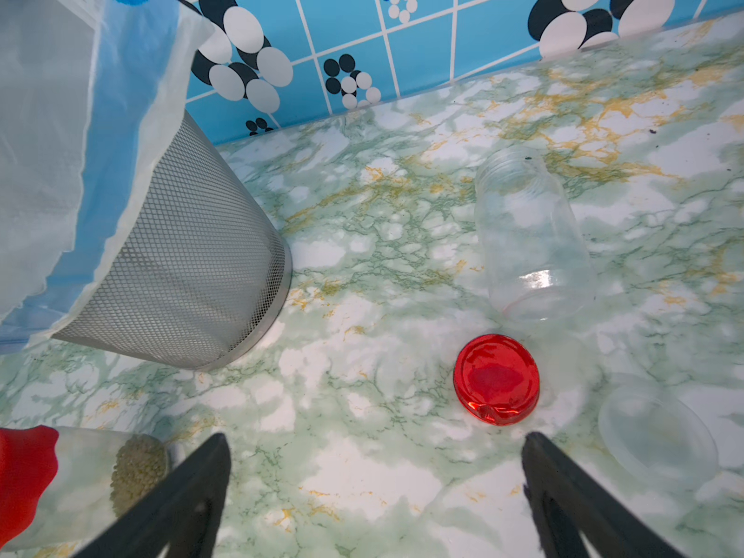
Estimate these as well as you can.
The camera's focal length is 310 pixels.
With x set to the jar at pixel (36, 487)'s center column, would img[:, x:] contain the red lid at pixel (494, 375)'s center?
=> Yes.
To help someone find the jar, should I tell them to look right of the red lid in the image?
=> No.
